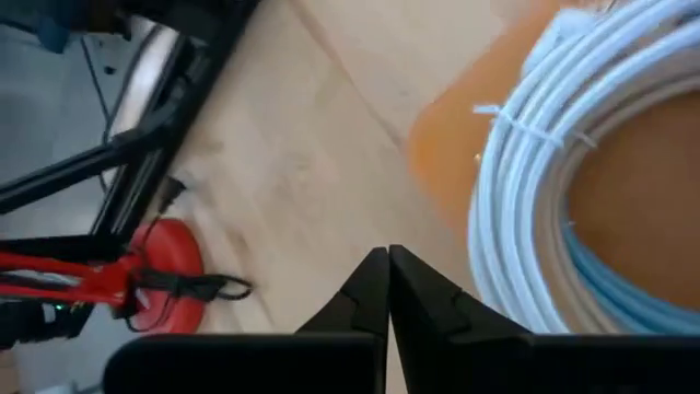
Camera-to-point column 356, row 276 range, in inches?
3.2 inches.
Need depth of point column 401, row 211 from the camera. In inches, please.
9.4 inches.
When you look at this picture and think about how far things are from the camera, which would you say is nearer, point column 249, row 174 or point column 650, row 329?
Point column 650, row 329.
